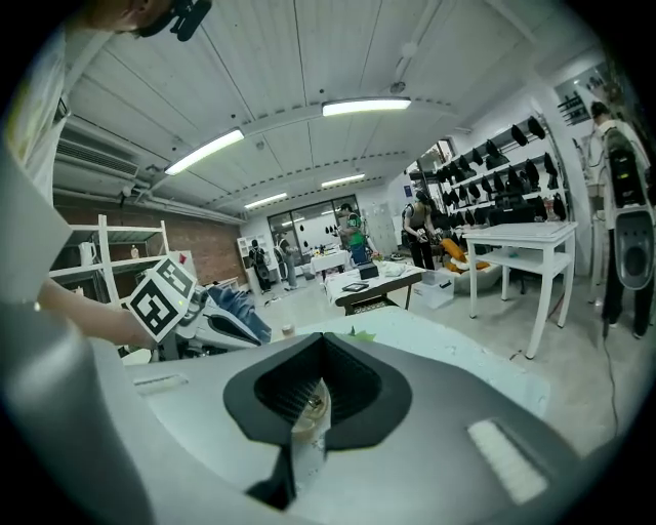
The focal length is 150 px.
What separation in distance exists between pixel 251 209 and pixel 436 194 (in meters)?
6.745

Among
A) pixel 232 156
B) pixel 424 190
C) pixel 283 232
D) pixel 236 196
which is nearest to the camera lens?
pixel 232 156

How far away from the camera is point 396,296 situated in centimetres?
200.2

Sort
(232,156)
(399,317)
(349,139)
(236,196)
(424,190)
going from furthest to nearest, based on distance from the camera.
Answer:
(424,190), (236,196), (349,139), (232,156), (399,317)

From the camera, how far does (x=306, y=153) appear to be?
277.4 cm

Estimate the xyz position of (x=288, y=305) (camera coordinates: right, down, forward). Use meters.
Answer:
(-0.752, 0.896, 2.935)

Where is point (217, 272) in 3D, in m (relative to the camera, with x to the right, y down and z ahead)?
(-2.951, 0.345, 3.697)

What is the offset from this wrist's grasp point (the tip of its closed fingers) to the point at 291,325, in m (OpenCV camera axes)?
(-0.077, 0.105, 0.242)

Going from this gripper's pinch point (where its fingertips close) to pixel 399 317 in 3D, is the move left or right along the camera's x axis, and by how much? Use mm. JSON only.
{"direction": "right", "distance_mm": 226}

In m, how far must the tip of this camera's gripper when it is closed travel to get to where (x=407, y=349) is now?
0.306

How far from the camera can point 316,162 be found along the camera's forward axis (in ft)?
10.608

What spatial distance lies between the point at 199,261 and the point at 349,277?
12.261 ft

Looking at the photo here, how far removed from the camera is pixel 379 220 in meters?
4.564

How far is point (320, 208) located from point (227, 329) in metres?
4.495

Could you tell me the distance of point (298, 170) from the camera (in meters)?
3.431

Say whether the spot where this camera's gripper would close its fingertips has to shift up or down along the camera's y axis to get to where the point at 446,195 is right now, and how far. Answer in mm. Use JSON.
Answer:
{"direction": "up", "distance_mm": 1137}

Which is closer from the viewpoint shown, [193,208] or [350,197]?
[193,208]

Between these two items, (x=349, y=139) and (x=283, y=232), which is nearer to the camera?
(x=349, y=139)

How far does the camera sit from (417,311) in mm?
1529

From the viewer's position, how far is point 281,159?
276.7 cm

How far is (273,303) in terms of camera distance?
10.656 ft

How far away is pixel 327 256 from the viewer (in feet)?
8.864

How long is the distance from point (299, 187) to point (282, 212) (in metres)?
0.914

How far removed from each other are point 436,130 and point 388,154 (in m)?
1.301

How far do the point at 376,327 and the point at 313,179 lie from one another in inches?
166.43

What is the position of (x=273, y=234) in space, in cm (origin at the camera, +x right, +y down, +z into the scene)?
(-158.7, -74.7, 442.3)

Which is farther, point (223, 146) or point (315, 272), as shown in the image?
point (315, 272)
